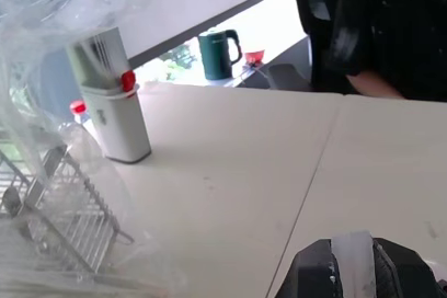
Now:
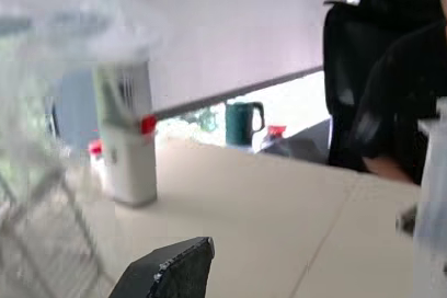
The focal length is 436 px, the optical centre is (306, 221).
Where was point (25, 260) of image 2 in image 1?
[51, 232]
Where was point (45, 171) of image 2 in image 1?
[50, 148]
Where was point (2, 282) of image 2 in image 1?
[36, 253]
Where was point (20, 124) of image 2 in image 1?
[16, 107]
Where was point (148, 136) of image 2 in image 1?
[130, 92]
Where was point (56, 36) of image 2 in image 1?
[28, 17]
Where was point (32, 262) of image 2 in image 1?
[57, 232]
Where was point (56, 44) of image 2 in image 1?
[30, 25]
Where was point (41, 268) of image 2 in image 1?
[66, 237]
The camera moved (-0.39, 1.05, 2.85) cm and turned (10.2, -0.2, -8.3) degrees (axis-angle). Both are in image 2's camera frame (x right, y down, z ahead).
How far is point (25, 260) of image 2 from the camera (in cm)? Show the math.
In image 1: (51, 232)
Lens distortion: small
Without the rotation = (51, 232) rotated by (-10.2, 0.2, 8.3) degrees = (45, 273)
Parallax in x = 45 - 25 = 20 px
Pixels from centre = 45 - 306 = -261 px
Depth = (focal length * move right - pixels from centre * move ahead) / parallax = (436 * (-0.39) - (-261) * 2.85) / 20 = (-170.04 - (-743.85)) / 20 = 573.81 / 20 = 28.7 cm
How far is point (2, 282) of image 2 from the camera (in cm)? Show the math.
In image 1: (36, 253)
Lens distortion: too large to triangulate
Estimated depth ≈ 27.1 cm
